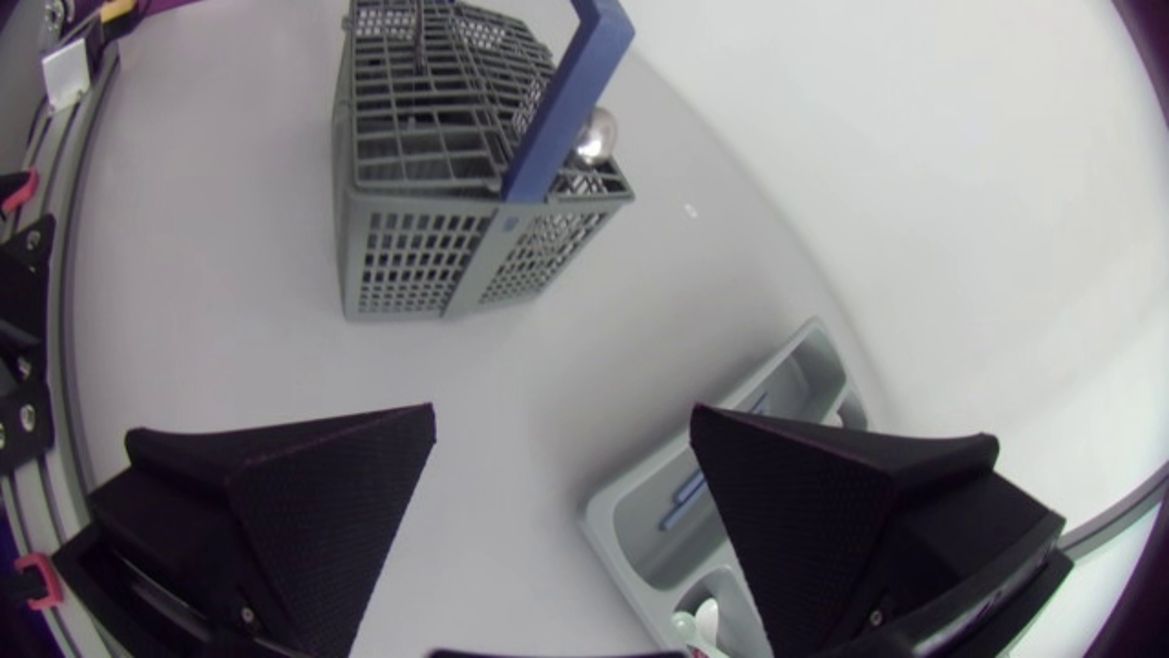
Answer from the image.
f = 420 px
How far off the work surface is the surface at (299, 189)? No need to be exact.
It's 0cm up.
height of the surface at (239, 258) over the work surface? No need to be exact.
It's 0cm up.
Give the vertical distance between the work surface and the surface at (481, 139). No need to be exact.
Its height is 13cm.
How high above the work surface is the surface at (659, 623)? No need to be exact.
Its height is 3cm.
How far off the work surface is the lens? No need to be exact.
It's 24cm up.
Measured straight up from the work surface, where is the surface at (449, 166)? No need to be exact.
Its height is 12cm.
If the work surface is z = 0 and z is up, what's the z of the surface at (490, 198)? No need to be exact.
It's 12cm up.
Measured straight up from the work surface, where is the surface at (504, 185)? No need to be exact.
Its height is 13cm.
